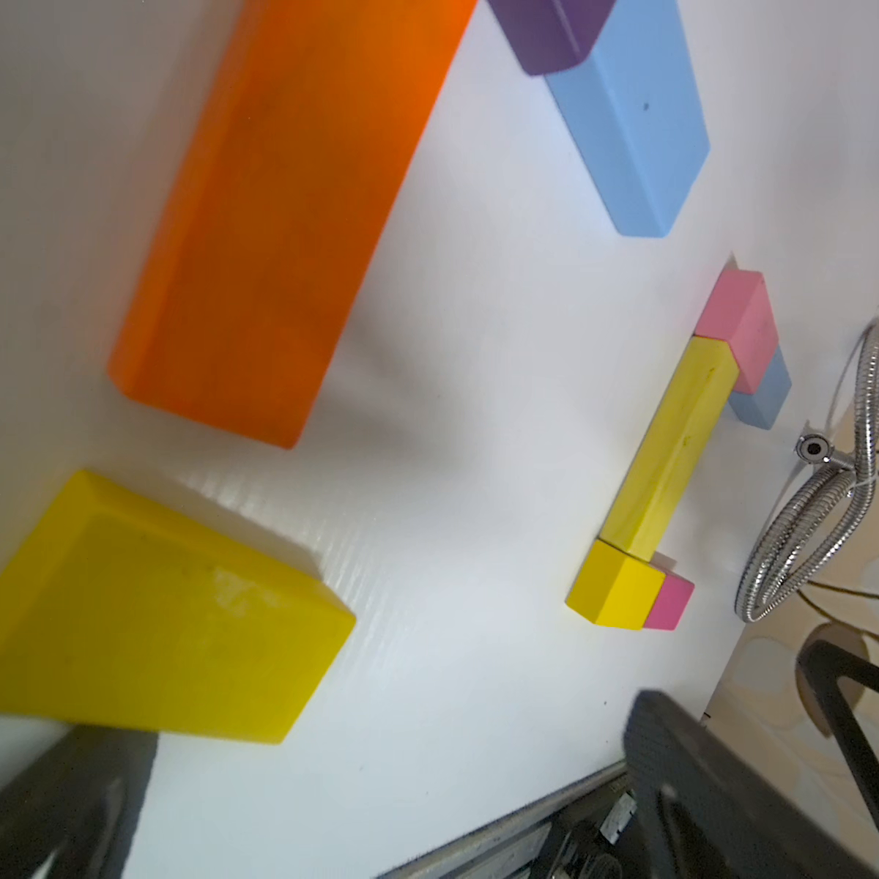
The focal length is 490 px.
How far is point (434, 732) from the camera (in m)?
0.172
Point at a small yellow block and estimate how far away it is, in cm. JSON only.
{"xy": [145, 609], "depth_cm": 7.5}
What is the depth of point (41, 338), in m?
0.068
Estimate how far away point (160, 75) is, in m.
0.068
